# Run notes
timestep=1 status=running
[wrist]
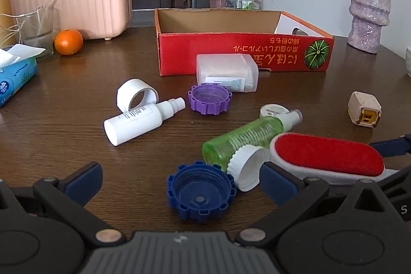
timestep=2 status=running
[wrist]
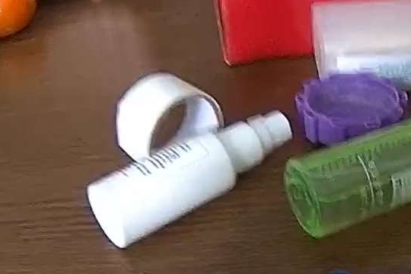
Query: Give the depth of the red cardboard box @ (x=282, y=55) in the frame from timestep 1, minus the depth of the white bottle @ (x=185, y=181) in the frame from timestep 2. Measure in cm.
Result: 15.8 cm
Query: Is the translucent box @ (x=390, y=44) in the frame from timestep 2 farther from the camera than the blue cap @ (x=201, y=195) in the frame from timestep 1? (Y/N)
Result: Y
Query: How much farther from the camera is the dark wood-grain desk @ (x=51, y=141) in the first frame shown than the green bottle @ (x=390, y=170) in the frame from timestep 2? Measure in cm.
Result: 3.4 cm
